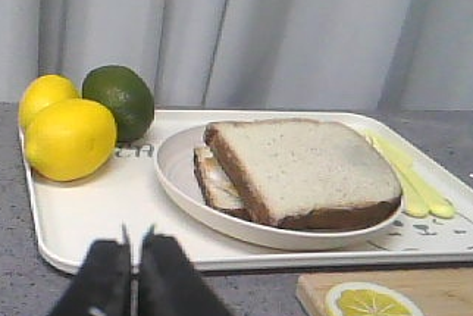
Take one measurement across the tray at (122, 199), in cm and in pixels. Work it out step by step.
Actual size ≈ 37.1 cm
Opposite edges: (30, 192), (471, 188)
Apparent size = √((471 - 30)² + (192 - 188)²) = 441 px
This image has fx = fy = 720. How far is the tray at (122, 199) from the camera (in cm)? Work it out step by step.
Depth = focal length × actual size / apparent size = 720 × 37.1 / 441 = 60.6 cm
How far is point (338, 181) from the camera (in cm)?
53.6
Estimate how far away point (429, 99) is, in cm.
87.5
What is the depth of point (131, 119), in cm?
62.8
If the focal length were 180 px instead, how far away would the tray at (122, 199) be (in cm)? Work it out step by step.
Depth = focal length × actual size / apparent size = 180 × 37.1 / 441 = 15.1 cm
